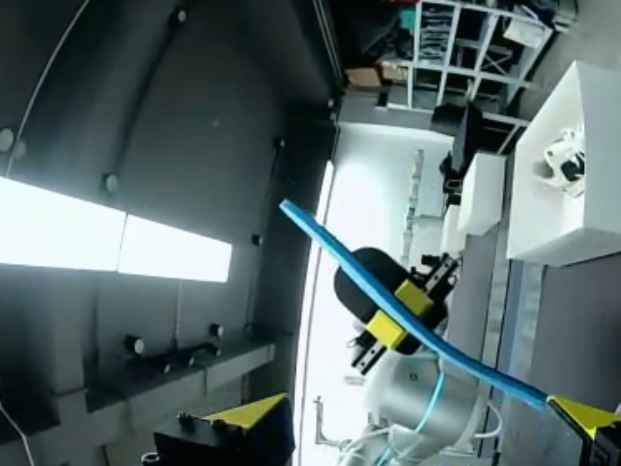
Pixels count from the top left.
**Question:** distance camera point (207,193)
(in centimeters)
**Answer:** about 381.5 cm

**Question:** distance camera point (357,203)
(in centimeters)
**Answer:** about 501.2 cm

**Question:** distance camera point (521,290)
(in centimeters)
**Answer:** about 93.2 cm

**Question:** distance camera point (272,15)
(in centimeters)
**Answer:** about 337.7 cm

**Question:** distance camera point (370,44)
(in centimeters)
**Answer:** about 323.7 cm

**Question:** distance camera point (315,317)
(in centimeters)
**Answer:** about 495.9 cm

